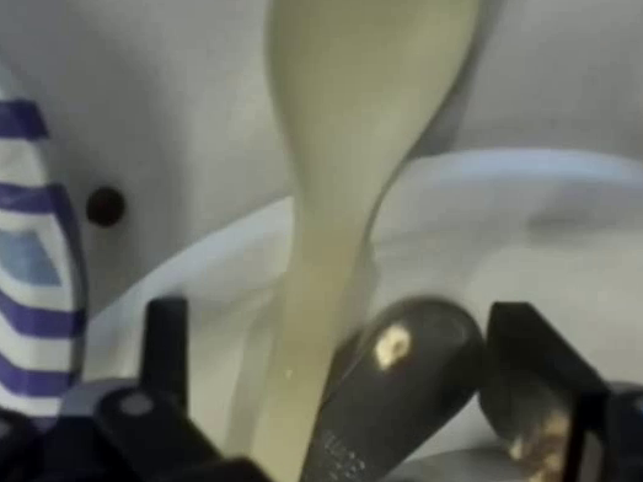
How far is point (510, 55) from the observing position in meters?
0.19

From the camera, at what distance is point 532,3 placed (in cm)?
18.3

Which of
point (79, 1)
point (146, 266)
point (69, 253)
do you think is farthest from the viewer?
point (146, 266)

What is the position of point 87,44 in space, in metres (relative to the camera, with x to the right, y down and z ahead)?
(-0.042, -0.035, 0.159)

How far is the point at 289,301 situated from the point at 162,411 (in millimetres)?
59

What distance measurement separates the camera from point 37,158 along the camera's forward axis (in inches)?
5.04

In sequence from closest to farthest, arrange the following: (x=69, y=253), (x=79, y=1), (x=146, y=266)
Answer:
(x=69, y=253)
(x=79, y=1)
(x=146, y=266)

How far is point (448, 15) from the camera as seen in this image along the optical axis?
17.7cm

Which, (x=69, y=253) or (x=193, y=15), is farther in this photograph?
(x=193, y=15)

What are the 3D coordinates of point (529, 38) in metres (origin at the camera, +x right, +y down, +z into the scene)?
(0.039, -0.039, 0.186)

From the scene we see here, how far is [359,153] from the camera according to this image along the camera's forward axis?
0.589ft

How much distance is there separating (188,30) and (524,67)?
0.07 metres

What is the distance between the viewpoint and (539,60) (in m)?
0.19

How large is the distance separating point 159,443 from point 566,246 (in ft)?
0.35

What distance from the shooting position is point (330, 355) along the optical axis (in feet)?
0.61

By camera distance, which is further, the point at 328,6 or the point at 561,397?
the point at 328,6

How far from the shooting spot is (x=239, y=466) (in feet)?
0.33

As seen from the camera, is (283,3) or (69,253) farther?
(283,3)

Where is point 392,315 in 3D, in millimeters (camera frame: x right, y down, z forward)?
(14, 15, 190)

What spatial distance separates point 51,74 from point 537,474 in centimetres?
10.7

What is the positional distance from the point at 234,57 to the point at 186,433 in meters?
0.08

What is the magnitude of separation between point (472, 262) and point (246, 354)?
0.05m

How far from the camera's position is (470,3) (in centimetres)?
17.7
